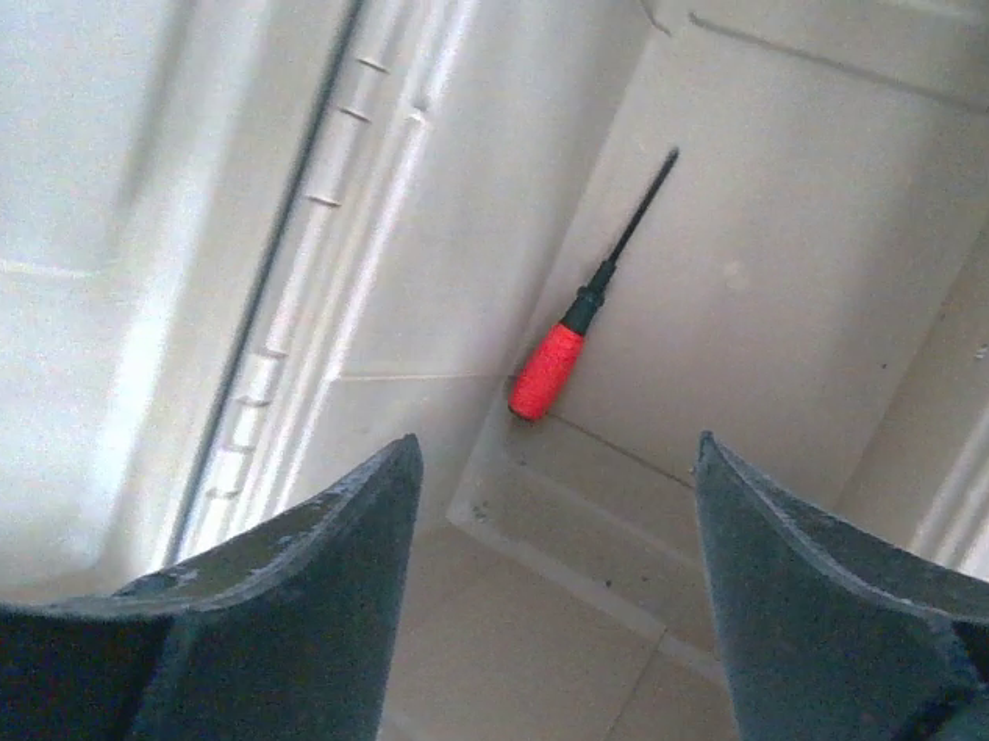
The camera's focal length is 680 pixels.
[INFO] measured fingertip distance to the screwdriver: 8.8 inches
